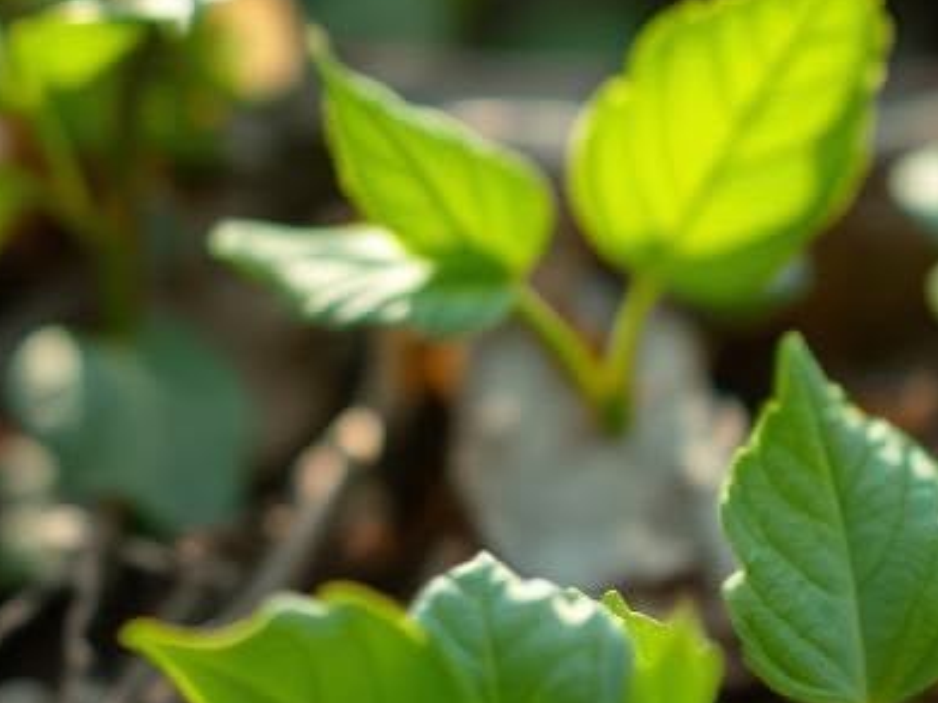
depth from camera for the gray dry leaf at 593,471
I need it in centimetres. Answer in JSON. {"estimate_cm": 52.9}
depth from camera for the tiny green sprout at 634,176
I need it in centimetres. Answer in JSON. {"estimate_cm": 48.1}
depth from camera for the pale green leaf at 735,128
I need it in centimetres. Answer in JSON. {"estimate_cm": 47.6}
